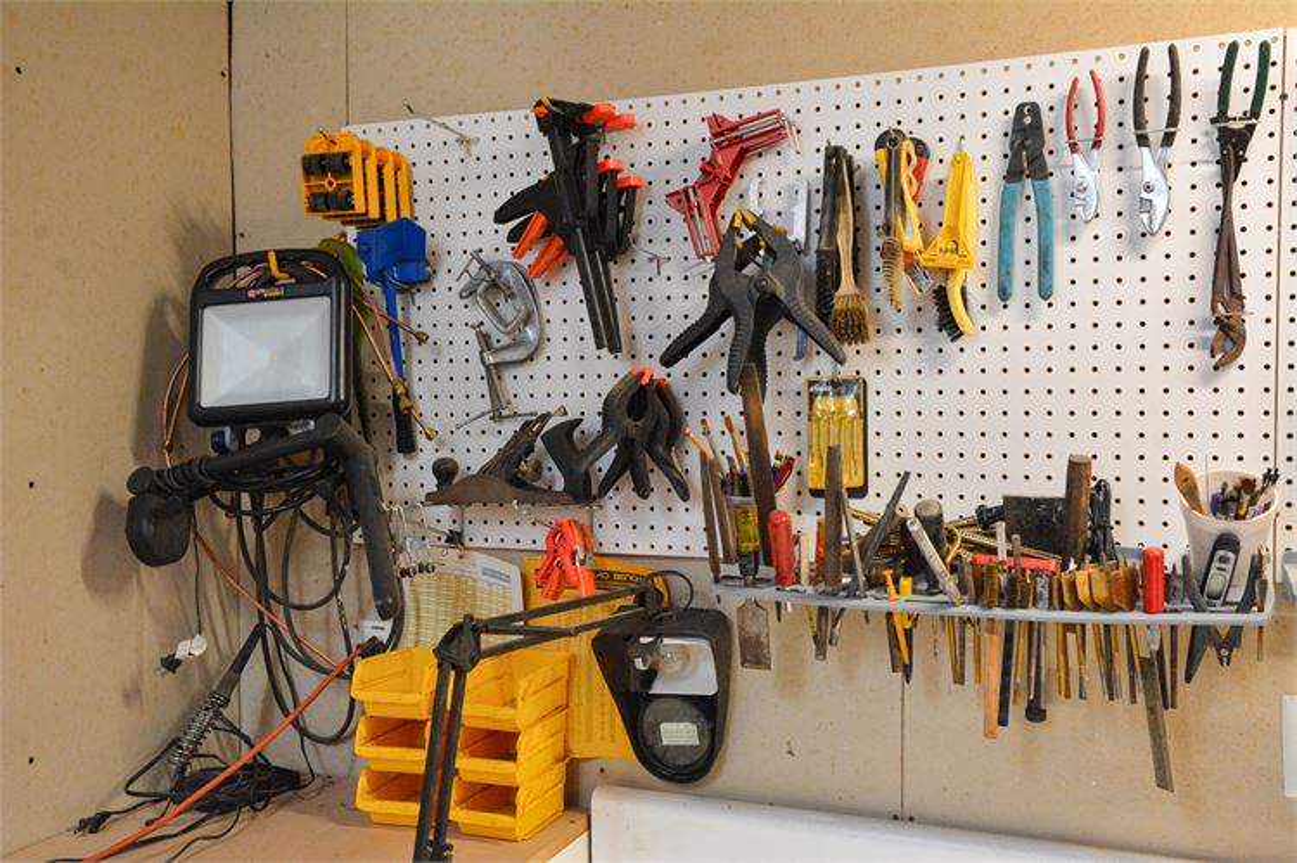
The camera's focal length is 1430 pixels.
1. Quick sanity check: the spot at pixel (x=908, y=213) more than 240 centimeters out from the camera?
no
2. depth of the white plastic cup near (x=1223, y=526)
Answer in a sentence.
The distance from the camera to the white plastic cup near (x=1223, y=526) is 141 centimeters.
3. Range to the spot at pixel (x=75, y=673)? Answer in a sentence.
The distance between the lens and the spot at pixel (x=75, y=673) is 168 centimeters.
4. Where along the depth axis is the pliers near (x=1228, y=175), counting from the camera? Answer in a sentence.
The pliers near (x=1228, y=175) sit 151 centimeters from the camera.
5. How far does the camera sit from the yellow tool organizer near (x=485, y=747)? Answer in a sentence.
The z-distance from the camera to the yellow tool organizer near (x=485, y=747) is 173 centimeters.
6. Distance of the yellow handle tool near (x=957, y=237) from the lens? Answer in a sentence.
The camera's distance to the yellow handle tool near (x=957, y=237) comes out to 158 centimeters.
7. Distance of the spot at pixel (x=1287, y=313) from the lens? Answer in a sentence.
Seen from the camera, the spot at pixel (x=1287, y=313) lies at a depth of 152 centimeters.
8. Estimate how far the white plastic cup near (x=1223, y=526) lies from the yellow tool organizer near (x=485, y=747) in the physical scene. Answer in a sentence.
The straight-line distance between the yellow tool organizer near (x=485, y=747) and the white plastic cup near (x=1223, y=526) is 88 centimeters.
